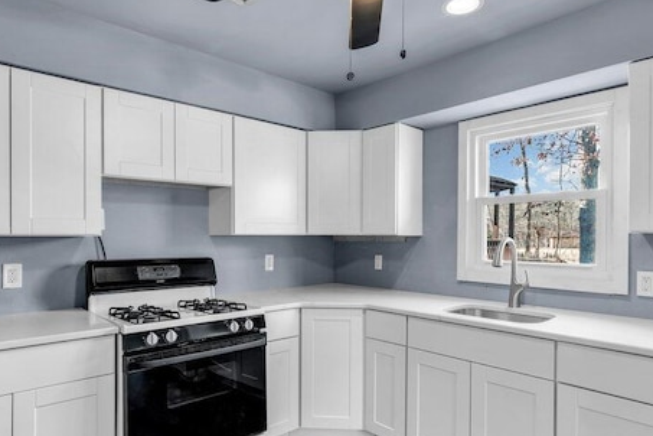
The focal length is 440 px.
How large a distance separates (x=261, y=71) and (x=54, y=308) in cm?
205

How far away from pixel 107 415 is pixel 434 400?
65.0 inches

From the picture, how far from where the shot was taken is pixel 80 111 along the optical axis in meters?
2.23

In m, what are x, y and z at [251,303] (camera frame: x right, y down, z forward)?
(-0.47, 0.54, 2.71)

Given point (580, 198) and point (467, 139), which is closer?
point (580, 198)

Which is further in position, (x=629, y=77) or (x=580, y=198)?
(x=580, y=198)

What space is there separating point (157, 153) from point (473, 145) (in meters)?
2.07

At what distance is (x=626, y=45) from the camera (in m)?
2.17

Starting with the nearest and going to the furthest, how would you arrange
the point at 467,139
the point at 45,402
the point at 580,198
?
1. the point at 45,402
2. the point at 580,198
3. the point at 467,139

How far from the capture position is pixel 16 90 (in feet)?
6.70

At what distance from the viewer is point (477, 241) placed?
3.02 m

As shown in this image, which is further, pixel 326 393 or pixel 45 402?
pixel 326 393

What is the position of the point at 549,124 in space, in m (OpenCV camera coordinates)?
(1.36, -0.56, 2.75)

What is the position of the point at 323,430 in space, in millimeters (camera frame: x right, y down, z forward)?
(-20, 1380, 2753)

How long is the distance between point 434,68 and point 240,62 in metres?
1.31

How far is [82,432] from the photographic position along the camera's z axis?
187 cm

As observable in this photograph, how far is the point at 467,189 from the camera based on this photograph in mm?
3065

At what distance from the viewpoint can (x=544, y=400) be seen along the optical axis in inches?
76.1

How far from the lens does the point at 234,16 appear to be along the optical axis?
2.44m

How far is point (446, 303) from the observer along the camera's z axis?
9.17 ft

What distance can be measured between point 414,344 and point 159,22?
7.54 feet

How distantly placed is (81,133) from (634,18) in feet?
9.02

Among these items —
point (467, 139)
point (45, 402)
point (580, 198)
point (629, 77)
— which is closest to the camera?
point (45, 402)
